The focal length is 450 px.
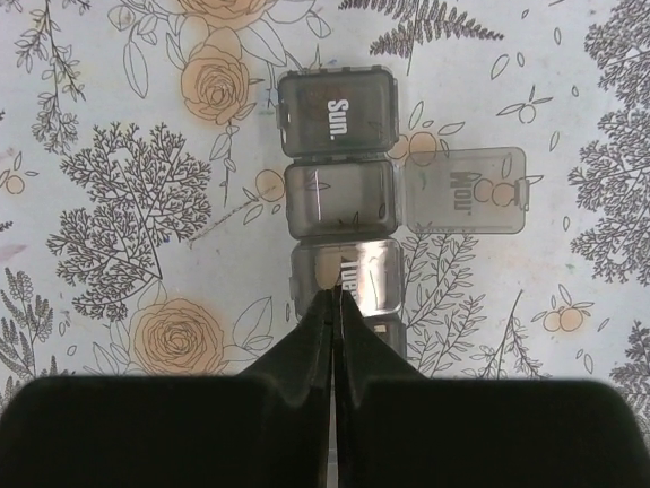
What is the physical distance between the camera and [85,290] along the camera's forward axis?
0.610 feet

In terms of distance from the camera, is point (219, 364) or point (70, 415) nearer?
point (70, 415)

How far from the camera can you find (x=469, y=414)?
3.3cm

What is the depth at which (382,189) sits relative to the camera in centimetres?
15.1

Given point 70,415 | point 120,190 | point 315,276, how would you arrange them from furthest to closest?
1. point 120,190
2. point 315,276
3. point 70,415

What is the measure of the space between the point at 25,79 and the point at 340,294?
0.478ft

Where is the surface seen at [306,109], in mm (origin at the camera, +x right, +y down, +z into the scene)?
(-6, -45, 147)

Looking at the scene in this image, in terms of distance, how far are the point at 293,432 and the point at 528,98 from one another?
16.1 cm

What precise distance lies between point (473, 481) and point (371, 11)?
16.6cm

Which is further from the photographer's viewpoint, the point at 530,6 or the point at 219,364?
the point at 219,364

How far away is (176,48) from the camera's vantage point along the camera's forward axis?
0.546 ft

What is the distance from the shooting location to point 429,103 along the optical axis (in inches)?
6.56

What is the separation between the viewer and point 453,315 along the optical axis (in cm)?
18.2

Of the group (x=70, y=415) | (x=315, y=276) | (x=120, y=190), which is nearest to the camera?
(x=70, y=415)

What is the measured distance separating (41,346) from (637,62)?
26.4 centimetres

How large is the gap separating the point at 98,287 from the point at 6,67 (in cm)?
9.1

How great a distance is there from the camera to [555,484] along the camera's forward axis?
0.030m

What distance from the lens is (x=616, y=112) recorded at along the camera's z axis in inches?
6.47

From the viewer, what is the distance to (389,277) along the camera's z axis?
6.16 inches

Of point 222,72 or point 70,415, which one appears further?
point 222,72

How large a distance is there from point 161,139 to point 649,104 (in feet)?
0.615

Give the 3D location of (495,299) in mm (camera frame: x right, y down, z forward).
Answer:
(70, 23, 180)

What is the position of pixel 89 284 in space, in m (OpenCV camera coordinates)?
(-0.097, 0.017, 0.185)
